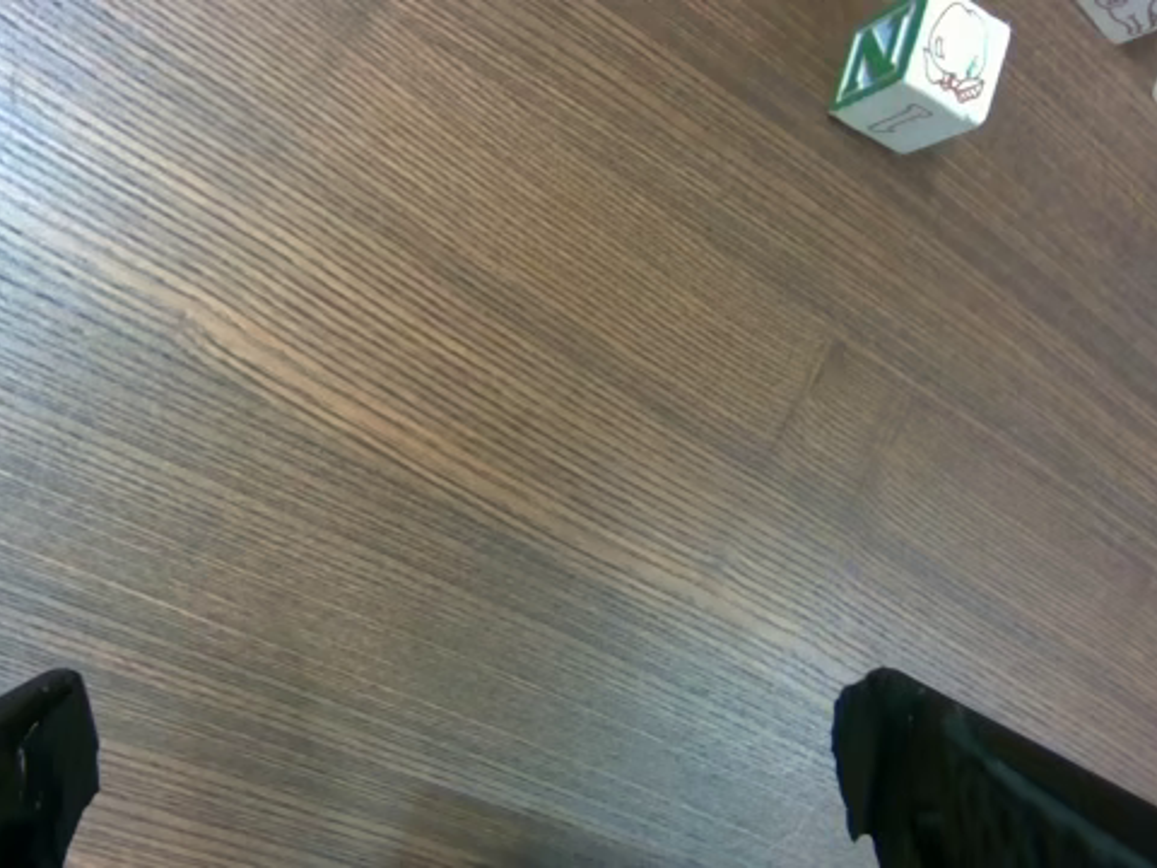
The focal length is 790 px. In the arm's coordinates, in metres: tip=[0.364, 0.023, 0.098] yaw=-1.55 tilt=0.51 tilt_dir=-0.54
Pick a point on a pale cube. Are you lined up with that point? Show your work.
Pale cube: at (929, 49)
Going straight down, the gripper lands at: (355, 551)
Gap right in the image ≈ 0.150 m
Gap up in the image ≈ 0.137 m
Image right, in the arm's axes = (cos(yaw), sin(yaw)) = (cos(-1.55), sin(-1.55)) = (0.021, -1.000)
Image up, in the arm's axes = (-sin(yaw), cos(yaw)) = (1.000, 0.021)
Move = gap right × image right + gap up × image up = 0.150 × (0.021, -1.000) + 0.137 × (1.000, 0.021) = (0.140, -0.147) m
Goal = tip + move = (0.364, 0.023) + (0.140, -0.147) = (0.504, -0.124) m
Distance to move = √(0.140² + (-0.147)²) = 0.203 m
Lined up (within 0.02 m)? 0.203 ≥ 0.02, so no
